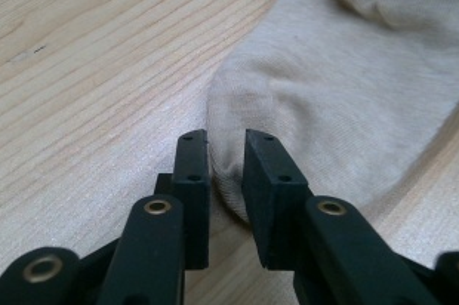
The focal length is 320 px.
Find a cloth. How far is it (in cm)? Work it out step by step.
Location: (347, 76)
Edges: (266, 16), (431, 138)
Span in pixels = sqrt((431 - 266)**2 + (138 - 16)**2) = 205 px
True span ~ 8.3 cm
Distance = focal length * true span / span in pixels = 320 * 8.3 / 205 = 13.0 cm
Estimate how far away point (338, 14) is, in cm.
14.4
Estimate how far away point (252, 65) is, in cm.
12.0
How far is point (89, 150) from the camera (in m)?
0.122
